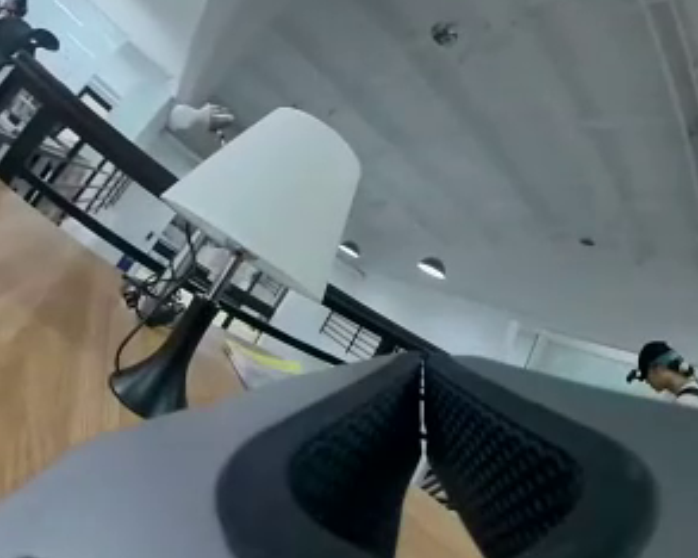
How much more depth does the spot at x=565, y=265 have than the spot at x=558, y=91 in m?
Approx. 2.55 meters.
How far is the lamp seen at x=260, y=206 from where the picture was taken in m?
Approx. 0.35 meters.
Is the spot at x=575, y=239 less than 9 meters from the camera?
Yes.
